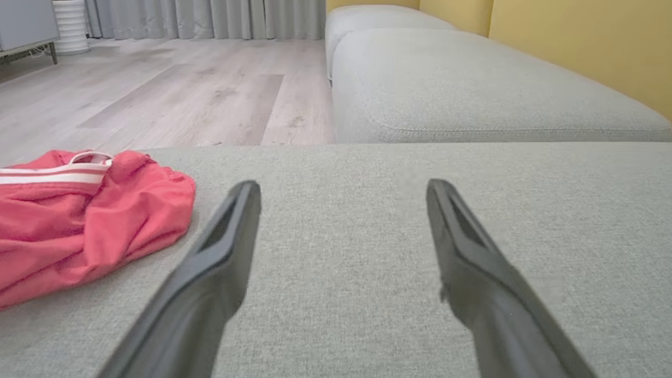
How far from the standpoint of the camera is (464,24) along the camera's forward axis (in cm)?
181.9

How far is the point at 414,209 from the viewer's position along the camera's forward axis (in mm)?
335

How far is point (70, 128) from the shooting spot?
1587 mm

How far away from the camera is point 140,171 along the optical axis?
362 mm

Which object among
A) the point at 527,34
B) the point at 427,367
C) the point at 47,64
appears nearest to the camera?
the point at 427,367

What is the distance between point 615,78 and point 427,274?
89.2 centimetres

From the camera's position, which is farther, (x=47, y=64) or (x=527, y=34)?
(x=47, y=64)

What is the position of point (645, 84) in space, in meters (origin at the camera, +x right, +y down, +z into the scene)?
(0.627, -0.212, 0.810)

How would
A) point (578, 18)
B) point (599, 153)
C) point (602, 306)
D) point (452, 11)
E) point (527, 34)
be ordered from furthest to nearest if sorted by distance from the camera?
1. point (452, 11)
2. point (527, 34)
3. point (578, 18)
4. point (599, 153)
5. point (602, 306)

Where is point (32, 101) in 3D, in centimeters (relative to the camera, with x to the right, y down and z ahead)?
(-141.1, -40.7, 191.0)

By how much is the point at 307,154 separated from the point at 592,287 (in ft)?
0.960

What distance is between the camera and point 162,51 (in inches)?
120.58

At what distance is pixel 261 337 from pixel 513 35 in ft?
4.813

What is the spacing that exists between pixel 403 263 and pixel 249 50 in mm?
3119

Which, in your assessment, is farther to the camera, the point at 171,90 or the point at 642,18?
the point at 171,90

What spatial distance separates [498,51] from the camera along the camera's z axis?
1.084 metres

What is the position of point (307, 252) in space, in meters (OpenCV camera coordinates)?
(-0.019, 0.043, 0.291)

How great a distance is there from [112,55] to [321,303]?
3254 millimetres

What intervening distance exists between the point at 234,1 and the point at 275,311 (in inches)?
147.69

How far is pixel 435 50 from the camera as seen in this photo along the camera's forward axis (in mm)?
1058

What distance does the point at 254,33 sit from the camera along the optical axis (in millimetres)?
3629

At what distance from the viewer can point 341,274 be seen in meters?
0.271
